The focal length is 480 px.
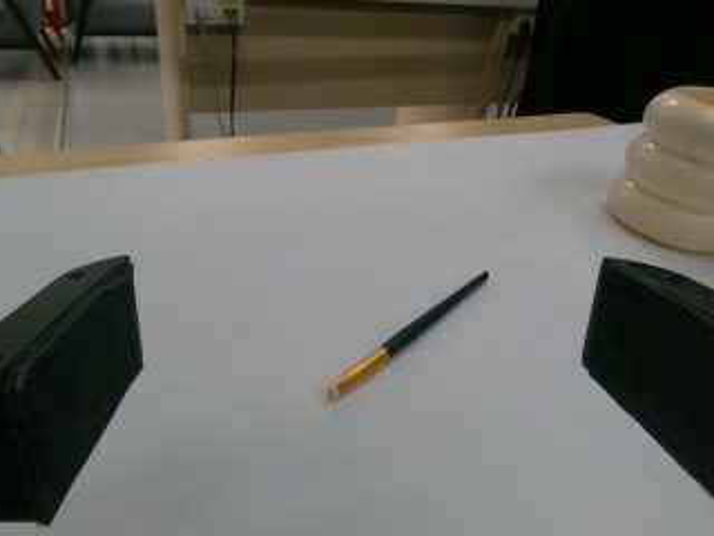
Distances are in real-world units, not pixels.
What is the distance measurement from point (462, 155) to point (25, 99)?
2.705m

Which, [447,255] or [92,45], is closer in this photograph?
[447,255]

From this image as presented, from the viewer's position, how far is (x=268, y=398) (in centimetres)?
21.1

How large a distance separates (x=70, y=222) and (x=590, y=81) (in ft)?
4.617

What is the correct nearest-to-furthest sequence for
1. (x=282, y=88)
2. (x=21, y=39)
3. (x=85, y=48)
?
(x=282, y=88) → (x=21, y=39) → (x=85, y=48)

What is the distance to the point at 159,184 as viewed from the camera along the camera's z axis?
359mm

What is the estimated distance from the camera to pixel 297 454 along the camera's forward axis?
19.2 cm

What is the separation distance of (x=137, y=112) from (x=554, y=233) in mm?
2424

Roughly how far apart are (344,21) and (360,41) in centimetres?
8.7

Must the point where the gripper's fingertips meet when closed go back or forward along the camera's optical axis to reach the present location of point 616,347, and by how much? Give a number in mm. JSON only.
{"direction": "back", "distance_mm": 20}

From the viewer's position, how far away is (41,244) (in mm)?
276

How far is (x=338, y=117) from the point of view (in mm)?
2305

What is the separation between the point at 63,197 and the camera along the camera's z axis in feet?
1.059

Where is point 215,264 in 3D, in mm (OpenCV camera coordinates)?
(-86, -2, 286)

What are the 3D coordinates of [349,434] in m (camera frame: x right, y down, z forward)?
(-0.004, 0.070, 0.204)

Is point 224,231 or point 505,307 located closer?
point 505,307

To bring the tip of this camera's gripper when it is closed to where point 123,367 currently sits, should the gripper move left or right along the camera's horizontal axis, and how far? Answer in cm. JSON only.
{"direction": "left", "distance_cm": 4.2}

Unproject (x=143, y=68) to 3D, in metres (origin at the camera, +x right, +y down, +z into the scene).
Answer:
(-1.369, -1.285, 2.970)

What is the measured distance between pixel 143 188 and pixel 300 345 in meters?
0.196

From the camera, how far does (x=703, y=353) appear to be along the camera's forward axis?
3.00 inches

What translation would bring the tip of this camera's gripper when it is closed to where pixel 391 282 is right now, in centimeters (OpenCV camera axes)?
(2.1, 0.2, 18.4)

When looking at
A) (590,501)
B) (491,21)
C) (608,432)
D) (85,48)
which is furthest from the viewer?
(85,48)

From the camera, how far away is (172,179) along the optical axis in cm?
36.7

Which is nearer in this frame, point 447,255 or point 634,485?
point 634,485

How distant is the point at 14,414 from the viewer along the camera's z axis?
57 mm

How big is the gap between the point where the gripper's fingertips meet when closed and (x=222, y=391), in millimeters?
124

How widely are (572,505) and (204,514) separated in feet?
0.458
